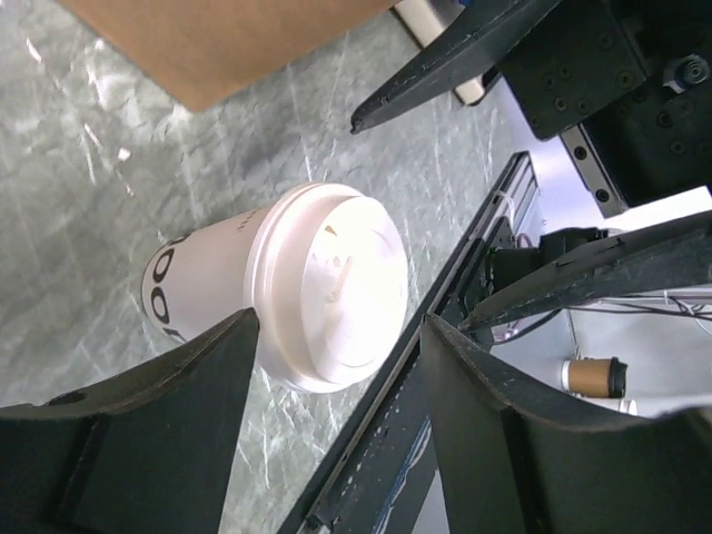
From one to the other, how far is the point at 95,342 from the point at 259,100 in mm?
189

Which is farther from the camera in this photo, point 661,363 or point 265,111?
point 661,363

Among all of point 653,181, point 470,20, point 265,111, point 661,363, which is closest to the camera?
point 470,20

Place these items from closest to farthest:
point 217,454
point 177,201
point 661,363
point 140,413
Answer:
point 140,413 < point 217,454 < point 177,201 < point 661,363

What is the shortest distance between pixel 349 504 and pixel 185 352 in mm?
309

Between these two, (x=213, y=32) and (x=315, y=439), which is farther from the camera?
(x=315, y=439)

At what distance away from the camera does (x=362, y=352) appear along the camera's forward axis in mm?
183

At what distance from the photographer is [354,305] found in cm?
17.9

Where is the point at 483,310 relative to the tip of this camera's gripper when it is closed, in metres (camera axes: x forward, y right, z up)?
(0.006, 0.052, 0.003)

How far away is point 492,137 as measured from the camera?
64.7 centimetres

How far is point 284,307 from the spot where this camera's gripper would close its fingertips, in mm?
22

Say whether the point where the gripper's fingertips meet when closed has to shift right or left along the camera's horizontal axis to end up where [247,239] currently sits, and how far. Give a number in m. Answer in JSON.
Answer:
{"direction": "left", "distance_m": 0.038}

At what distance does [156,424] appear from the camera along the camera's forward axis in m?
0.08

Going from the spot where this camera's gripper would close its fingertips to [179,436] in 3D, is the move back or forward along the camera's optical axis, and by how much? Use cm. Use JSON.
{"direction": "back", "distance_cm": 6.2}

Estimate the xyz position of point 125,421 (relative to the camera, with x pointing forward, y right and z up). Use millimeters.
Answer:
(67, -36, -24)

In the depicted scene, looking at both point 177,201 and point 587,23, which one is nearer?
point 587,23

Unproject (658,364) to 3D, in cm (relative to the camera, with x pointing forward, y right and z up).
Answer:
(98.1, 69.1, -21.5)

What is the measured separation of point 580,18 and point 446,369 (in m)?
0.13

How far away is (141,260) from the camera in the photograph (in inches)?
9.27

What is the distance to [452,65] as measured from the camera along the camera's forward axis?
0.468 feet

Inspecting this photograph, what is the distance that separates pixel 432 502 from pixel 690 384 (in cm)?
84.8

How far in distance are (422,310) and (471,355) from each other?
0.37 meters

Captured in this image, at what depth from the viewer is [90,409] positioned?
0.07m

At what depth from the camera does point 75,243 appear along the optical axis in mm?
211

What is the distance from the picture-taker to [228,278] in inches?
7.04

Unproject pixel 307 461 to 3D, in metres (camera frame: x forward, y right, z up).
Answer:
(0.325, -0.035, -0.143)

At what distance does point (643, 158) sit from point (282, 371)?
16.1cm
